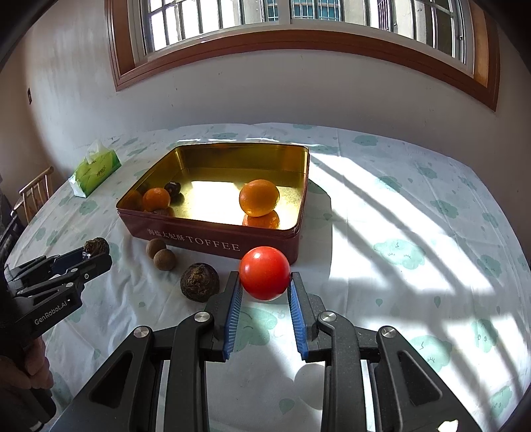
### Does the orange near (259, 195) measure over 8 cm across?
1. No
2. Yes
1.

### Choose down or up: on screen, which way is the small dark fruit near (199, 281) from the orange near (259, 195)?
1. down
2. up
1.

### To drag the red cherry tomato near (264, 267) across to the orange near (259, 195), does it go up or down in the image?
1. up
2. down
1.

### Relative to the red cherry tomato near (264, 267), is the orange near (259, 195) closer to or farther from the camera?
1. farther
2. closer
1.

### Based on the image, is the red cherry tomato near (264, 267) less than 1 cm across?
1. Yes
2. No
2.

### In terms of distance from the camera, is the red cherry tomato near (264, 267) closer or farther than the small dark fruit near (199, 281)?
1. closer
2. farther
1.

